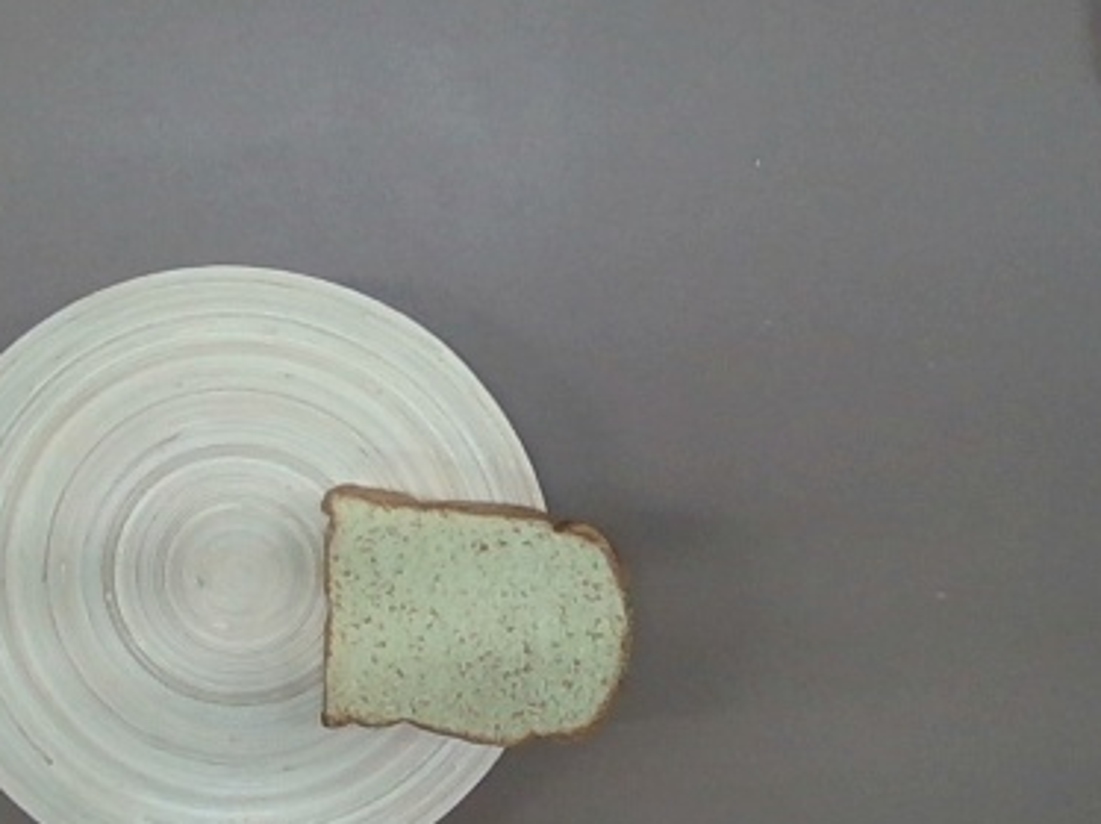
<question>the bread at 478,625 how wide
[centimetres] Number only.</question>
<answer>13.7</answer>
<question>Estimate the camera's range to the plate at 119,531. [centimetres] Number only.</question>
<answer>54.6</answer>
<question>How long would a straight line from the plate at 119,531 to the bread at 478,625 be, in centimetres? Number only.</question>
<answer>17.7</answer>
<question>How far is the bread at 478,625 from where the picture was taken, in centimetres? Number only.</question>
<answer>51.6</answer>
